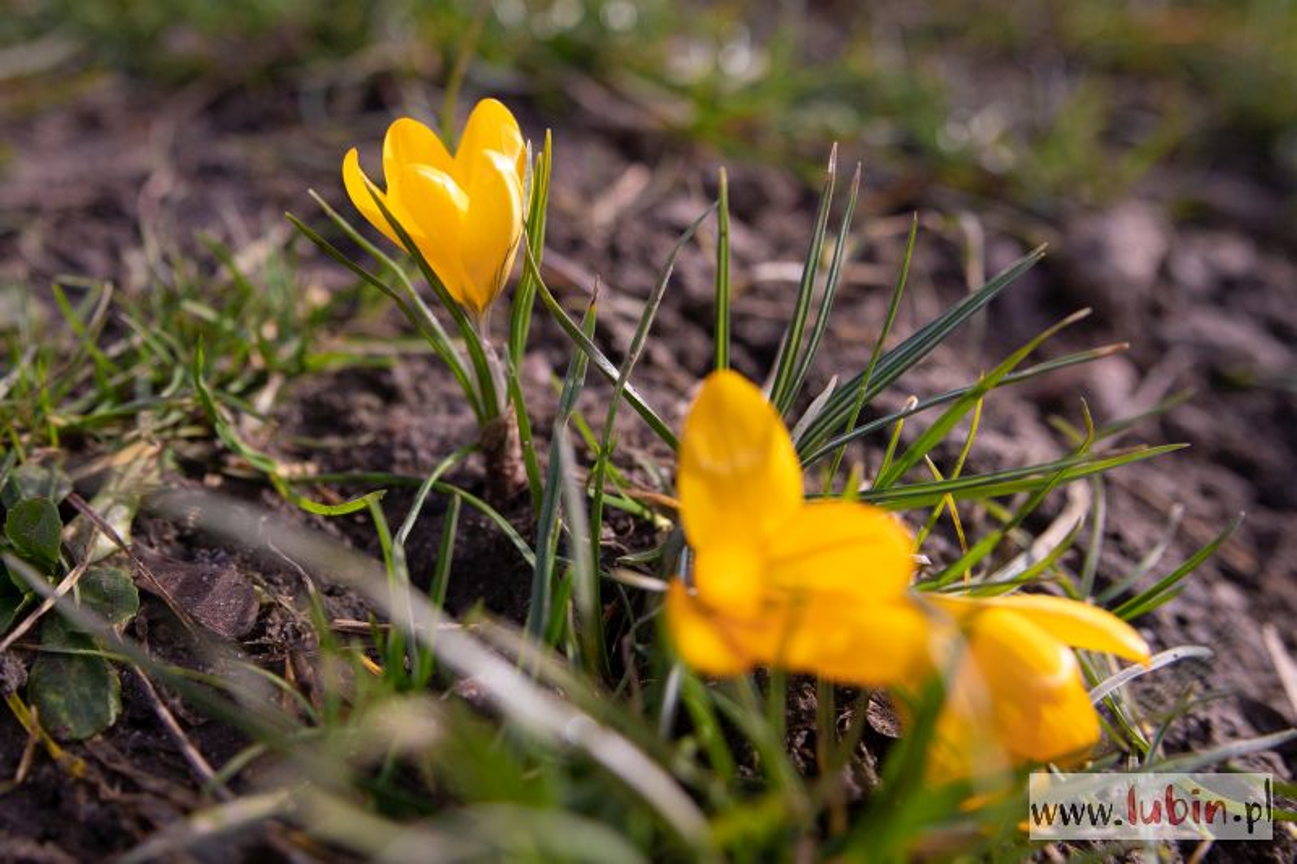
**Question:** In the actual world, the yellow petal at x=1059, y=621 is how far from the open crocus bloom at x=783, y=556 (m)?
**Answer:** 0.044

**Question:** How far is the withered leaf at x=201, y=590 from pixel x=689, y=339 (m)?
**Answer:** 0.138

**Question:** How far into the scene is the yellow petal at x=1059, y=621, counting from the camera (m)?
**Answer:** 0.212

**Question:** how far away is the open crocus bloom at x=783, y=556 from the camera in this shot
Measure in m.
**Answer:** 0.202

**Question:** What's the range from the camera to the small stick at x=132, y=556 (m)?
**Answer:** 0.249

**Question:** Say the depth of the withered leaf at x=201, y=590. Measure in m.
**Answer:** 0.254

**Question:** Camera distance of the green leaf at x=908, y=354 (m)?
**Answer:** 0.252

